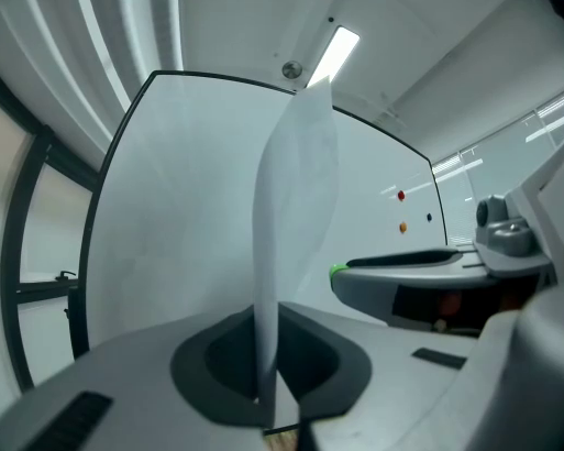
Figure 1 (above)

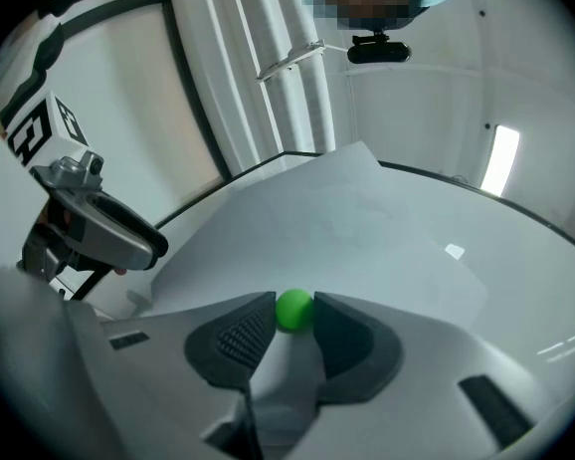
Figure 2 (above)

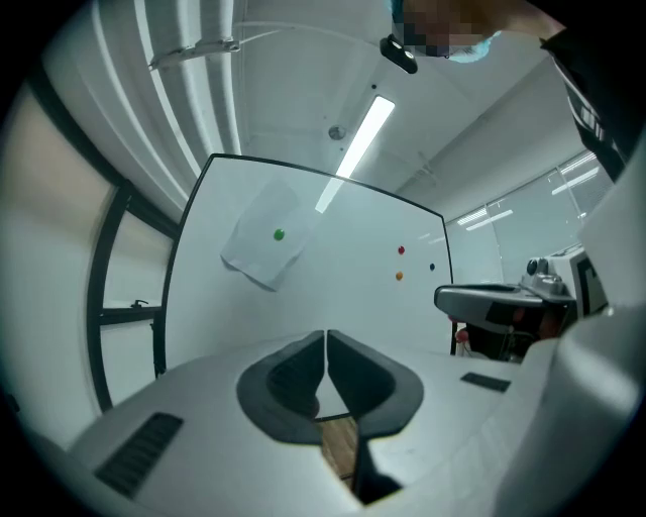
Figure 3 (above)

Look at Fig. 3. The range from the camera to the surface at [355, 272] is 0.515 meters.
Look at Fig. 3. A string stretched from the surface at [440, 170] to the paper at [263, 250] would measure 3.124 meters.
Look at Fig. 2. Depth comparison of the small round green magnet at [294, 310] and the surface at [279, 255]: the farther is the surface at [279, 255].
